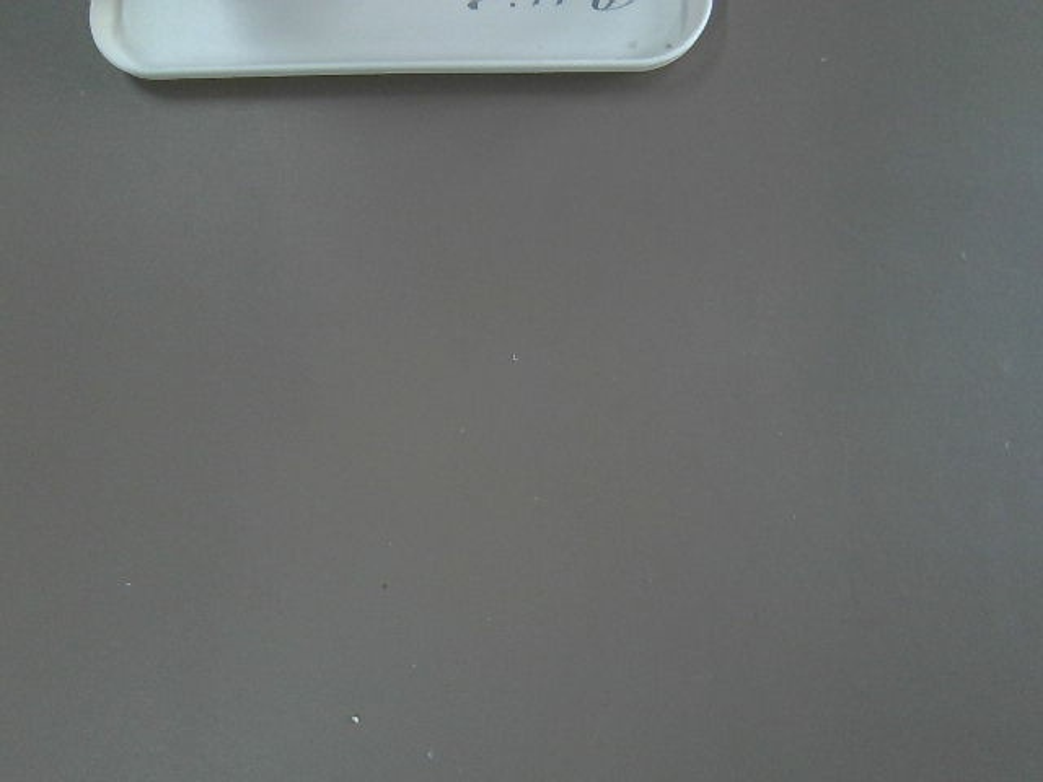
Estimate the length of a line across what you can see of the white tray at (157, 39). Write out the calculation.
Real size ~ 29.9 cm
Edges: (95, 39), (695, 39)
Apparent size = 695 - 95 = 600 px
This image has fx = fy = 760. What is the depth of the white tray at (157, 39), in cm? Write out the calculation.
Depth = focal length * real size / apparent size = 760 * 29.9 / 600 = 37.9 cm
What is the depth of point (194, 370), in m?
0.368
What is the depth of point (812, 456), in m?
0.342
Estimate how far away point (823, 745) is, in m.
0.330
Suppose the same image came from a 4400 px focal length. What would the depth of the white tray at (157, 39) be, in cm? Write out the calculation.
Depth = focal length * real size / apparent size = 4400 * 29.9 / 600 = 219.3 cm
